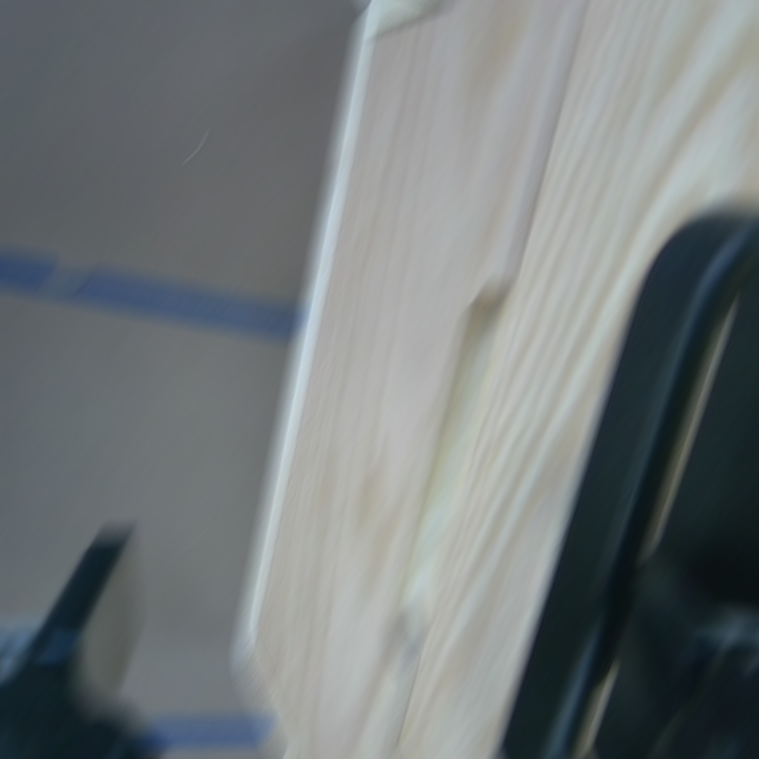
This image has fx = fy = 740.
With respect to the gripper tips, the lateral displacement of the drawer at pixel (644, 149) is 2.6 inches right.
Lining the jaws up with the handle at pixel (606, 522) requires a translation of 1.6 inches right and 0.9 inches up.
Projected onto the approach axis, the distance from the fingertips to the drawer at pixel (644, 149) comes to 1.1 inches.
